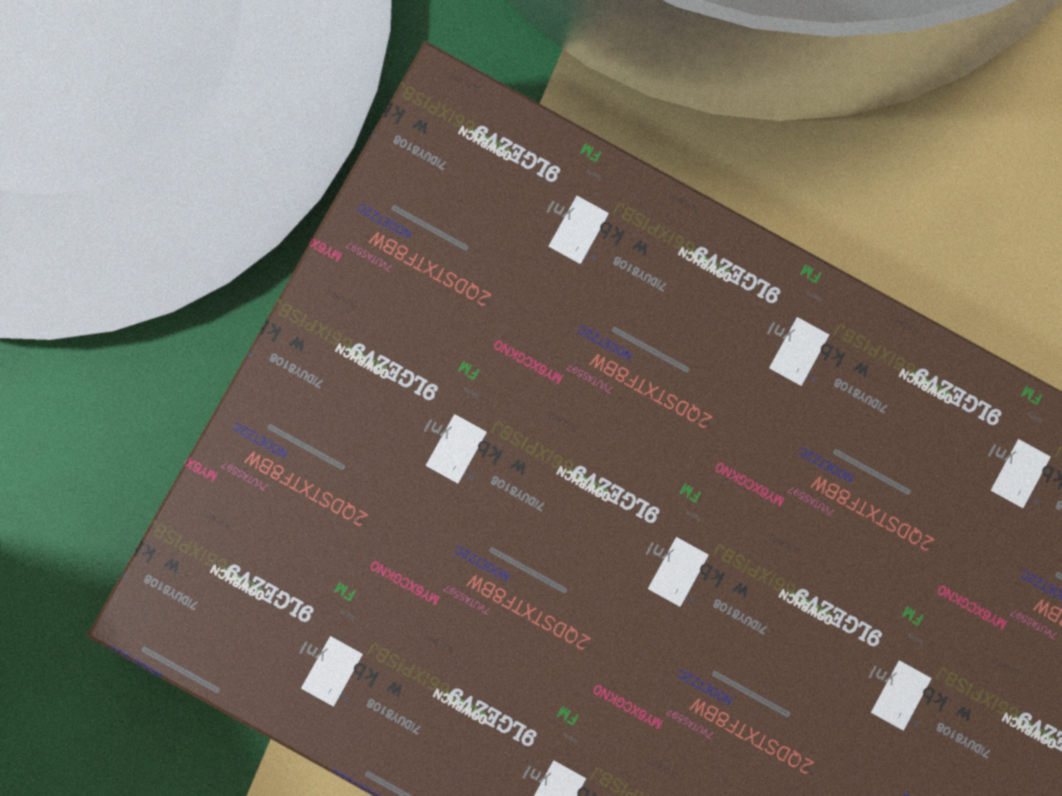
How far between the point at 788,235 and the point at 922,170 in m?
0.038

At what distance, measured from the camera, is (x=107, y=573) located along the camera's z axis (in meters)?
0.787

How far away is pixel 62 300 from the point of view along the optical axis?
2.552ft

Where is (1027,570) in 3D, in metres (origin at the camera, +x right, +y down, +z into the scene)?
(0.115, 0.040, 0.731)

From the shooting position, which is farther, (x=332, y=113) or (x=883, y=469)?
(x=332, y=113)

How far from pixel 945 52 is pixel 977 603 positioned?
0.421 feet

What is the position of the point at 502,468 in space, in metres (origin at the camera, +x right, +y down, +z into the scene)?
(-0.007, 0.016, 0.730)

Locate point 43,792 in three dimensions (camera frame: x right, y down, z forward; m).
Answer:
(-0.121, 0.098, 0.781)

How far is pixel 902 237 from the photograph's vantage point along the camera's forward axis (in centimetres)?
79.9

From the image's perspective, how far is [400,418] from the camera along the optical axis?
73.1cm

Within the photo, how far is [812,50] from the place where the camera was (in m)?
0.705

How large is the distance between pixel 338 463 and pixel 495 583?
4.6 cm

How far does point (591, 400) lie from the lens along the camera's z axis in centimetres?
73.2

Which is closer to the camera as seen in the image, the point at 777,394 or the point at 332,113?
the point at 777,394

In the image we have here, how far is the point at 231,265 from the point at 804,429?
0.150 meters

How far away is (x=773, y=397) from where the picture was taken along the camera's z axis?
0.734 meters

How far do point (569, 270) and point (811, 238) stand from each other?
0.090 metres

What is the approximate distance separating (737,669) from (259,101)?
19.0 centimetres

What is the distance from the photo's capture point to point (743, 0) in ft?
2.625

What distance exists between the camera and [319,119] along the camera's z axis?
0.784m
